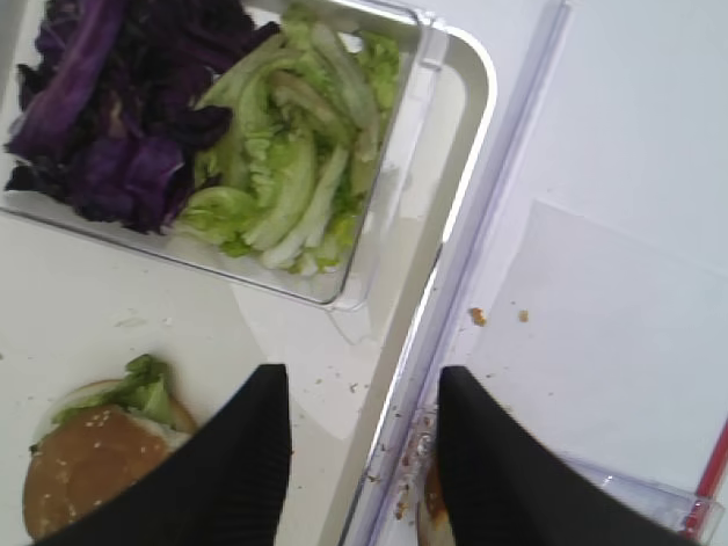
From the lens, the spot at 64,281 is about 31.0 centimeters away.
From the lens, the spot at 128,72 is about 27.0 centimeters away.
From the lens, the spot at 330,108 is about 26.2 centimeters away.
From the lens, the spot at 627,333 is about 30.3 centimeters away.
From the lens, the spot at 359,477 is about 32.2 centimeters away.
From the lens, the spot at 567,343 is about 30.6 centimeters away.
